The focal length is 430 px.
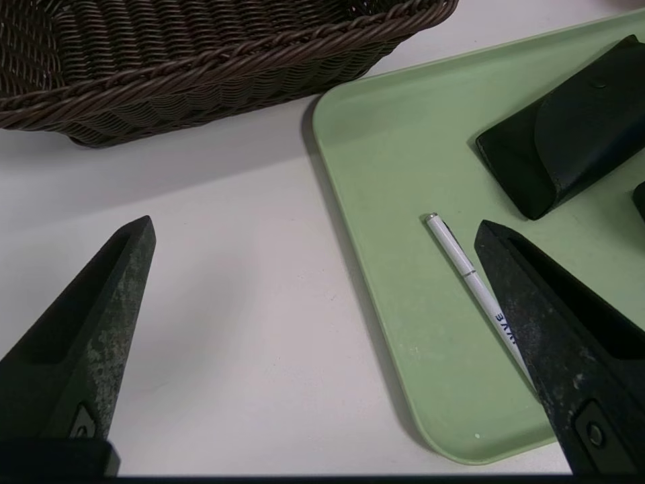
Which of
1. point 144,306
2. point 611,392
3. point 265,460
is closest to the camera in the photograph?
point 611,392

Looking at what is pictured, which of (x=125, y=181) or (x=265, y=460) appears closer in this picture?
(x=265, y=460)

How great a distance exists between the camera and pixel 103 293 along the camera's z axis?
8.4 cm

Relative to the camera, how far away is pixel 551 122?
30.4 cm

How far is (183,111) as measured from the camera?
0.959ft

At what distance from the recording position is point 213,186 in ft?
1.016

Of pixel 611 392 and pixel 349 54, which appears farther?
pixel 349 54

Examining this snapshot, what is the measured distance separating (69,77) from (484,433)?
379 millimetres

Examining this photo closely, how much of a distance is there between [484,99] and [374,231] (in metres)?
0.141

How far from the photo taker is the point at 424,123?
33.6 centimetres

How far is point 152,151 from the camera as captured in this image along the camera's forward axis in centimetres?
31.5

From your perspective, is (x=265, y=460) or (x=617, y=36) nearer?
(x=265, y=460)

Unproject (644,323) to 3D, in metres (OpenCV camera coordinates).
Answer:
(0.208, 0.053, 0.301)

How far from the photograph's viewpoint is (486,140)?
1.061 ft

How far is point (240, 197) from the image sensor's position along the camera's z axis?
30.9 centimetres

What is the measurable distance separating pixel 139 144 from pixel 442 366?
26.5cm

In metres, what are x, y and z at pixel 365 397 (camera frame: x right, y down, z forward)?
(0.026, 0.097, 0.274)

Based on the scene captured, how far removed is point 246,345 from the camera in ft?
0.910

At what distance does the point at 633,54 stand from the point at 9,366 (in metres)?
0.411

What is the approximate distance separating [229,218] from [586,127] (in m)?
0.245

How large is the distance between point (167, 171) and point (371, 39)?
0.550 feet

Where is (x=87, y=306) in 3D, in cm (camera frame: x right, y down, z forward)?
(-4.6, 1.3, 8.0)

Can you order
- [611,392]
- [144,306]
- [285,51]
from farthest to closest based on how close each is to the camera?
1. [144,306]
2. [285,51]
3. [611,392]
